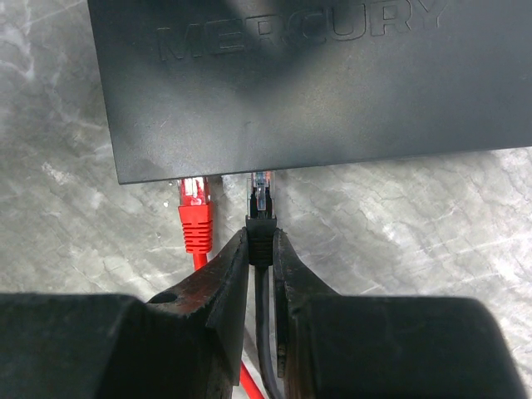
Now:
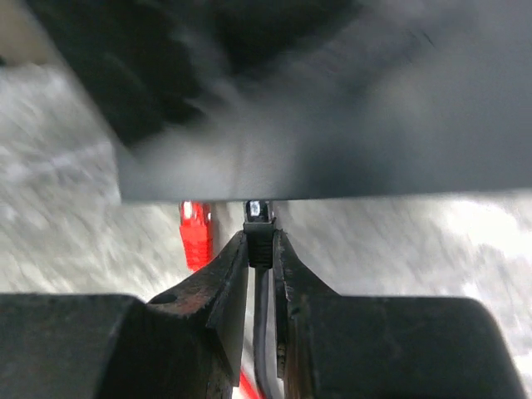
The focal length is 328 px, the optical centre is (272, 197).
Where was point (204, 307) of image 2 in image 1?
on the gripper
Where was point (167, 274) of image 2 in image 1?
hidden
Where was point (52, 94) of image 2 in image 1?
hidden
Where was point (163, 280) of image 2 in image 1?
hidden
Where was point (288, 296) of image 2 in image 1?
on the gripper
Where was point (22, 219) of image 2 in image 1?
[110, 204]
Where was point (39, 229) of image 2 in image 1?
[131, 214]
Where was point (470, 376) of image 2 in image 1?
on the gripper
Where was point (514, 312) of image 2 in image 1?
out of view
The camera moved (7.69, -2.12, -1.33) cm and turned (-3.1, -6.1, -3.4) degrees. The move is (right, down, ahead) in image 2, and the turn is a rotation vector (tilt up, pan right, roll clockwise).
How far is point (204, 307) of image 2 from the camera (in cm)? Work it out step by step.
Match in image 1: it moves with the camera, so can't triangulate
Depth by eye ≈ 6.6 cm
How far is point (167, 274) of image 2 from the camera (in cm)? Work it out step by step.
Match in image 1: hidden, so can't triangulate
Depth by eye ≈ 17.0 cm
